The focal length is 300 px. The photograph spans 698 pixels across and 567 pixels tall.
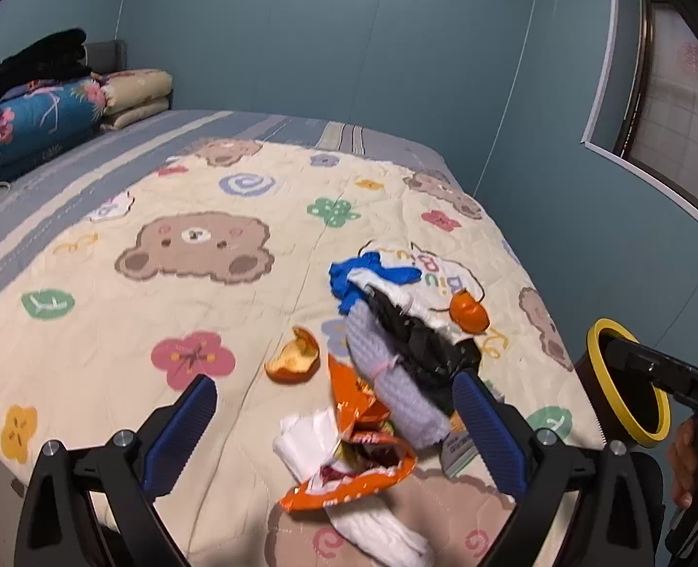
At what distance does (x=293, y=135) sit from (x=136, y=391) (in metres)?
1.180

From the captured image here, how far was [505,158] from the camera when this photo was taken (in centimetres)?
137.3

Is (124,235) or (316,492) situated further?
(124,235)

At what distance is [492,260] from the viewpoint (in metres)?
0.515

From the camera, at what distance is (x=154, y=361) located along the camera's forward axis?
23.0 centimetres

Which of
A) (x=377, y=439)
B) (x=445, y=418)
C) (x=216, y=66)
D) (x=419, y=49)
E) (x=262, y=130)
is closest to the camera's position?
(x=377, y=439)

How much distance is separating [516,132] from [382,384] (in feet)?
5.330

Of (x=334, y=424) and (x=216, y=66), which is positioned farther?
(x=216, y=66)

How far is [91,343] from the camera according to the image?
0.706ft

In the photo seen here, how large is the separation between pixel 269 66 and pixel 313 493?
6.286 feet

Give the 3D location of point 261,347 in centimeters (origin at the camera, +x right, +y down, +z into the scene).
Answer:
(-8.8, 6.4, 28.5)

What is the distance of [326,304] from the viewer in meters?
0.357

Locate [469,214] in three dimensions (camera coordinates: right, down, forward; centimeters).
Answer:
(28.9, -16.6, 65.6)

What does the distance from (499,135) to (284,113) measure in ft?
4.244

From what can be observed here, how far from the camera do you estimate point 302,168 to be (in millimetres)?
659

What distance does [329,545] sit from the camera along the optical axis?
147 mm

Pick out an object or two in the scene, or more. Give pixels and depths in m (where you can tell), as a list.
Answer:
- black plastic bag (421, 341): 0.232 m
- orange snack bag (359, 466): 0.163 m
- orange peel (296, 360): 0.272 m
- window (673, 90)
- bear-print quilt (141, 312): 0.272 m

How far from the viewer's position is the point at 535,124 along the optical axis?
1.075m
